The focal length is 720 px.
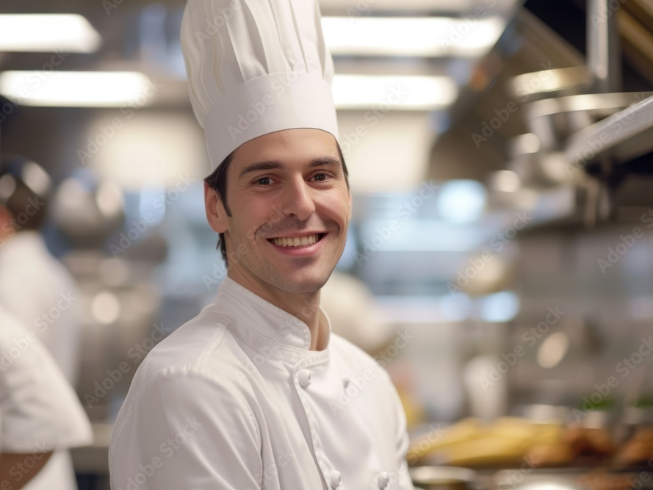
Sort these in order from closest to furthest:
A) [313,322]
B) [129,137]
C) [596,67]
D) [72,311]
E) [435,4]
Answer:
[313,322] → [596,67] → [72,311] → [435,4] → [129,137]

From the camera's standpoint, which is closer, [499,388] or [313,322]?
[313,322]

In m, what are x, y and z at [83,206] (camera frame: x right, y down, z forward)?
(-1.07, -0.17, 3.14)

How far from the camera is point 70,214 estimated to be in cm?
314

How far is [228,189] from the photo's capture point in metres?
1.05

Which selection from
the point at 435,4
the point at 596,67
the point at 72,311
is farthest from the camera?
the point at 435,4

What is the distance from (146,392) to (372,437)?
0.38 meters

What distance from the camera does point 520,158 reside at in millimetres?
1917

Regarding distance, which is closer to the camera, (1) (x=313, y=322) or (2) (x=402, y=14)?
(1) (x=313, y=322)

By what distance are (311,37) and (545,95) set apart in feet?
2.34

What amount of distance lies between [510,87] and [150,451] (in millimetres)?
2143

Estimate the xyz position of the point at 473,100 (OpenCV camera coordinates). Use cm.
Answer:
(69, -68, 339)

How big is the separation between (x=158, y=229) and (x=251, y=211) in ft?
8.88

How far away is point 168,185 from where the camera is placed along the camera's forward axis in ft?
12.1

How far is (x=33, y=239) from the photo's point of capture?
2.57 m

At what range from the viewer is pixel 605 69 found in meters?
1.55

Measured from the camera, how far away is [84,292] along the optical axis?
334 centimetres

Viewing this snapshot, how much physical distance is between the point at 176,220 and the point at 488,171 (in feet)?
5.38

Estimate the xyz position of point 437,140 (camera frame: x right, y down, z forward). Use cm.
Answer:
(59, -56, 388)

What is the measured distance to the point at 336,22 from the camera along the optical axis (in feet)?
10.7

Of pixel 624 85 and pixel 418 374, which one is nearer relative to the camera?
pixel 624 85

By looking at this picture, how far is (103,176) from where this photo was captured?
12.2 feet

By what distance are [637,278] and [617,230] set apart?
19cm
